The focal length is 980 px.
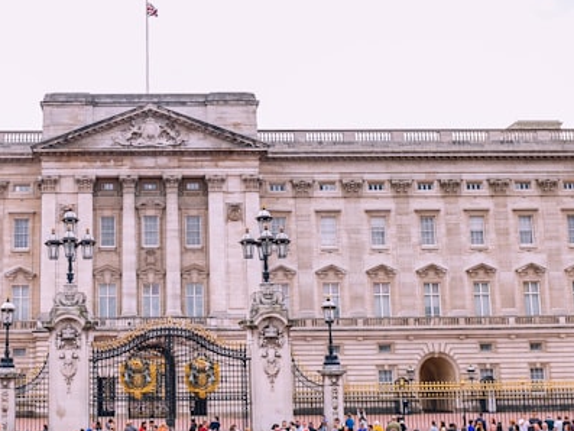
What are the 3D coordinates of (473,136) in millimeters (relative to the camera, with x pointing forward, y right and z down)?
(63491, 11514, -5000)

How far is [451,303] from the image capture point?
61.1m

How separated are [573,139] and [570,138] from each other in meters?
0.45

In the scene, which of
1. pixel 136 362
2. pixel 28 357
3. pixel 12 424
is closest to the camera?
pixel 12 424

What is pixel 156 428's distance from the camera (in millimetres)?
33916

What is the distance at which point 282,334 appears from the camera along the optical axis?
3334 centimetres

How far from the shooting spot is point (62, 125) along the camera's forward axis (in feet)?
190

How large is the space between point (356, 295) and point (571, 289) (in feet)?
42.9

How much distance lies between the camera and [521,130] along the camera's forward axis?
64406 mm

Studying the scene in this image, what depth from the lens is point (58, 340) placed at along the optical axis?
107 feet

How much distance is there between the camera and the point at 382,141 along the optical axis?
6243cm

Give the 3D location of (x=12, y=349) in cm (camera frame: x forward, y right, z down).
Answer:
(5494, -1576, 774)

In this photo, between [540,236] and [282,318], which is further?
[540,236]

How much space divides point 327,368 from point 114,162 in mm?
27807

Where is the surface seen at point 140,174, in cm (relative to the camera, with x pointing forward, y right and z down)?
(5764, -871, -244)

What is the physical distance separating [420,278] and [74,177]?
21775mm

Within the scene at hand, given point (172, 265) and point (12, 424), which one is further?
point (172, 265)

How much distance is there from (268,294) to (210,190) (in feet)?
82.0

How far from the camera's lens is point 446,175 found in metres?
62.3

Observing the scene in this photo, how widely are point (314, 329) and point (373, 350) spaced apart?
12.8 ft

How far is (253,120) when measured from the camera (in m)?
59.7

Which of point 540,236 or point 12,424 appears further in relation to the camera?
point 540,236

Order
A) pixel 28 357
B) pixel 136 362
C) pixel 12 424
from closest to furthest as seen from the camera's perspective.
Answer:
1. pixel 12 424
2. pixel 136 362
3. pixel 28 357
